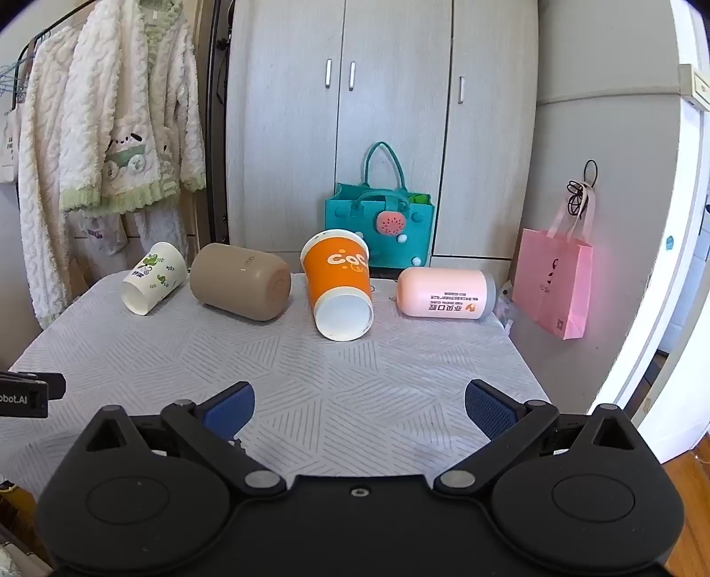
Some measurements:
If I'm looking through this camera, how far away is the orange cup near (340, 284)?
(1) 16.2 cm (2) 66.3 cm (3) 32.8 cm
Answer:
3
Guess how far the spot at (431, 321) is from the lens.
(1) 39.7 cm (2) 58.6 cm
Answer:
1
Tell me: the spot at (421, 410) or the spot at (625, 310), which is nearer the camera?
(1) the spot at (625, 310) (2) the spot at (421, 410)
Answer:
2
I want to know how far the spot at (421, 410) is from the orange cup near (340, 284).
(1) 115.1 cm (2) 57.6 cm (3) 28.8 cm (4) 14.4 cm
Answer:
4
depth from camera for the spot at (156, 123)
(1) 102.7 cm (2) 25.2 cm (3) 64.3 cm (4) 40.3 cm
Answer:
3
